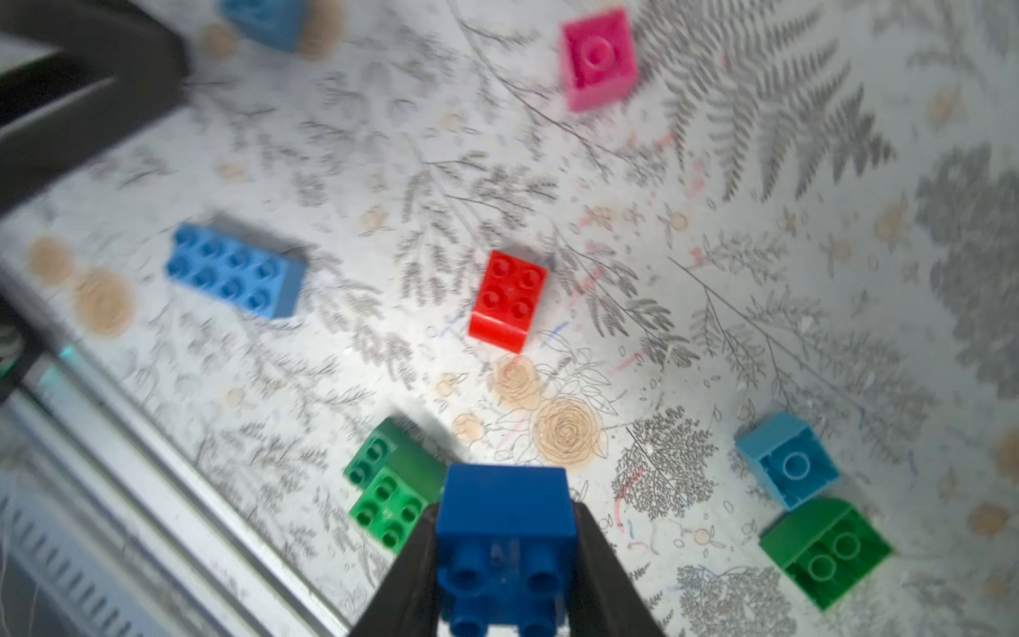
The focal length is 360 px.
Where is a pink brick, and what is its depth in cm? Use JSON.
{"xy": [596, 49], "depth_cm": 17.5}
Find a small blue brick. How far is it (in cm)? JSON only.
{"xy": [235, 273], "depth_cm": 19.4}
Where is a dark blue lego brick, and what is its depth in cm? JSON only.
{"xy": [270, 20], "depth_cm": 18.3}
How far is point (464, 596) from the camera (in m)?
0.081
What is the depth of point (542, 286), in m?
0.185
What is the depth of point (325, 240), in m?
0.209
